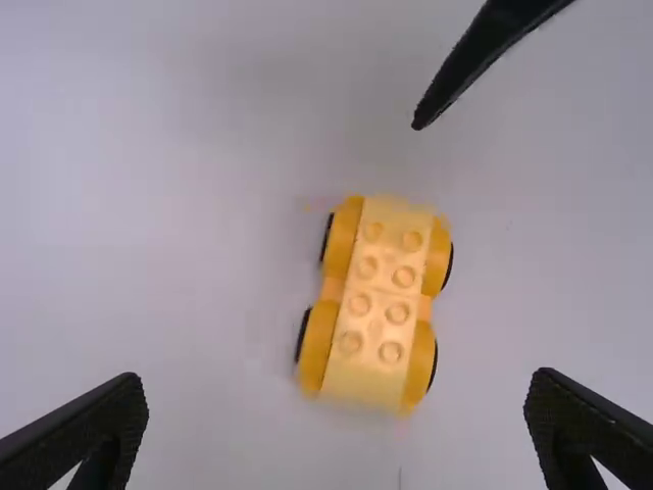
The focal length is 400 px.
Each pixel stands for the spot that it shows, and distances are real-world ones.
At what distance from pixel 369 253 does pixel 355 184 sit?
0.063 meters

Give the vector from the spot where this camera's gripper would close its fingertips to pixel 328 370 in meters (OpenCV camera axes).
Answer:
(-0.003, 0.015, 0.069)

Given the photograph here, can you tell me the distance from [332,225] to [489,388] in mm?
112

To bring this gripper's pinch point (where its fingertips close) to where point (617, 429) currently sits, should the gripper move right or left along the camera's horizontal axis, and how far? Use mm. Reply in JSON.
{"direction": "right", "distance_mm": 46}

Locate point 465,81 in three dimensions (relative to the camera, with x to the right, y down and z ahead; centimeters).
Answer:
(3.5, -4.5, 10.7)

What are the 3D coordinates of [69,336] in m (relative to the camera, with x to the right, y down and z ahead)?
(-0.130, 0.043, 0.193)

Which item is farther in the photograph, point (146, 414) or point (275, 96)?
point (275, 96)

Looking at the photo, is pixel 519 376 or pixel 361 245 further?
pixel 519 376

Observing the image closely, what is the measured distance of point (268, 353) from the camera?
19.5 cm

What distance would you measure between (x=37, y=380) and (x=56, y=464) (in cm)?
15.6

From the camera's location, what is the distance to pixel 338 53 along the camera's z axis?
0.801ft

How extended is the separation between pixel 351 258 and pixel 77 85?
0.196m

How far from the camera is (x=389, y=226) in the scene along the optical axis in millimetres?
174

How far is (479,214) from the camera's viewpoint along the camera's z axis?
0.721ft

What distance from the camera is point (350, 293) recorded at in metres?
0.167

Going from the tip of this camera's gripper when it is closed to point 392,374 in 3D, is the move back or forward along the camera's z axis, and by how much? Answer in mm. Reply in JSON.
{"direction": "forward", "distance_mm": 66}

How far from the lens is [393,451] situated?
18.6 centimetres

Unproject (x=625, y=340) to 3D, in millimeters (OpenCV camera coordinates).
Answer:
(151, 47, 204)

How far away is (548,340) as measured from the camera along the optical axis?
20.3cm

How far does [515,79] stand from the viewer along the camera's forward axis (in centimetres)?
24.5

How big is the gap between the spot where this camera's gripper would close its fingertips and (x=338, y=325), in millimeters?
69

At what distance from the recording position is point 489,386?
196 millimetres

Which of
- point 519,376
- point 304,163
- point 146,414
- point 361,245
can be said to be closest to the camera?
point 146,414

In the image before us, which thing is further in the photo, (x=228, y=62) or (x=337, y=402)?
(x=228, y=62)

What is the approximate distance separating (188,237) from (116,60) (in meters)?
0.122

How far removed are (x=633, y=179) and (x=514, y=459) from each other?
0.172 m

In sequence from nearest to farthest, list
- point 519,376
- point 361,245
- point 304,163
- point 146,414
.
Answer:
point 146,414
point 361,245
point 519,376
point 304,163
